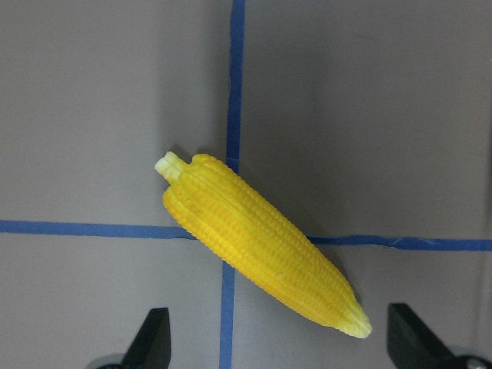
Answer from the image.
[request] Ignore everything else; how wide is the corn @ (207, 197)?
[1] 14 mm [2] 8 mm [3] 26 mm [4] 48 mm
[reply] 4
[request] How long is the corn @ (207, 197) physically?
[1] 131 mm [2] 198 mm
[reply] 2
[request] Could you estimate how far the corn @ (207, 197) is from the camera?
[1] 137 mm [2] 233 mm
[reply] 2
